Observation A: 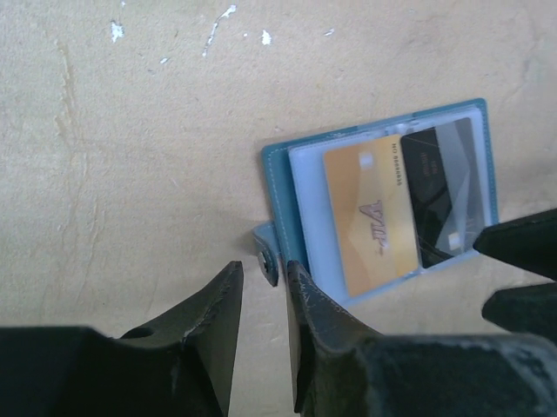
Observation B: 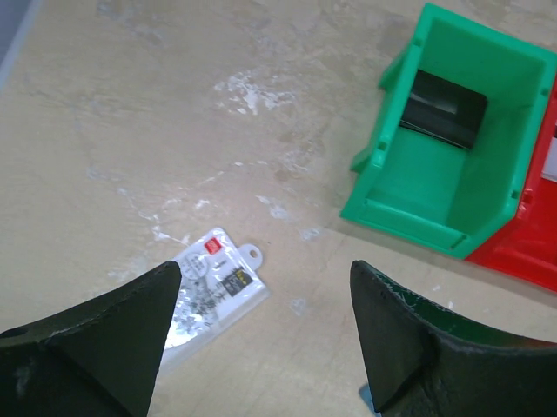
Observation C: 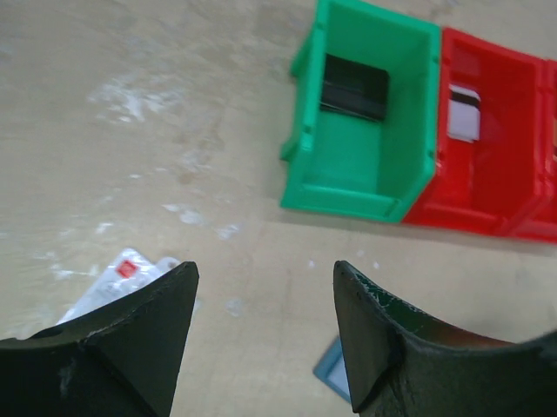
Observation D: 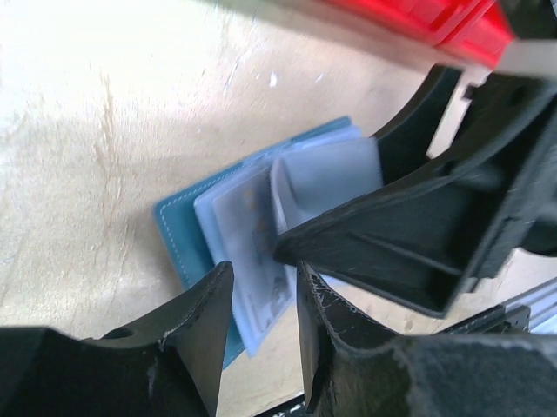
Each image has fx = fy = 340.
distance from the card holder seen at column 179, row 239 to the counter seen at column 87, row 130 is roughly 0.067 m
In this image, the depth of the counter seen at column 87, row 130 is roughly 0.154 m.
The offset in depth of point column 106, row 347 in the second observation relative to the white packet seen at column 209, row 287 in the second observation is -0.230 m.
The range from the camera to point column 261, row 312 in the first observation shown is 0.194 m.
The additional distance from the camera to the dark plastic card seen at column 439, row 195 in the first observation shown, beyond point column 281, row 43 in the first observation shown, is 0.031 m.
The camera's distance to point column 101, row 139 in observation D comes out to 0.158 m.
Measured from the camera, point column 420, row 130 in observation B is 0.334 m away.
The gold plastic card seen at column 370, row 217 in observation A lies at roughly 0.194 m from the camera.
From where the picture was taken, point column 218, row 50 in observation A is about 0.168 m away.
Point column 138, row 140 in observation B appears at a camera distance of 0.323 m.
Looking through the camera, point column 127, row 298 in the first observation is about 0.169 m away.
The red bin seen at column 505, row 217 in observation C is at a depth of 0.340 m.
